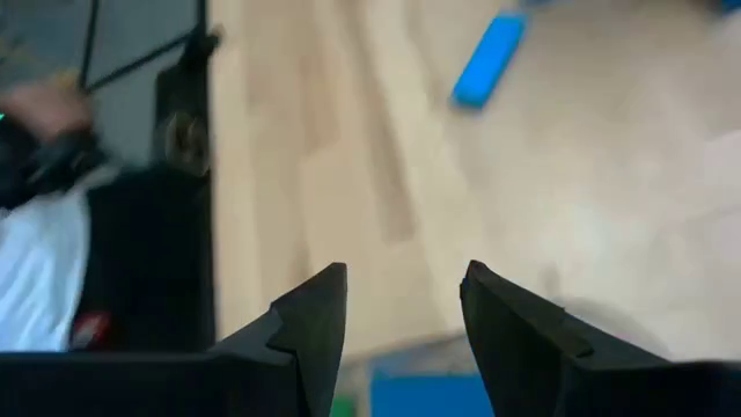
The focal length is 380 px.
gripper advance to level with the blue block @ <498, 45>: 214mm
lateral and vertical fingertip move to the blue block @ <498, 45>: right 85mm, up 74mm
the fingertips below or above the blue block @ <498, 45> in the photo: below
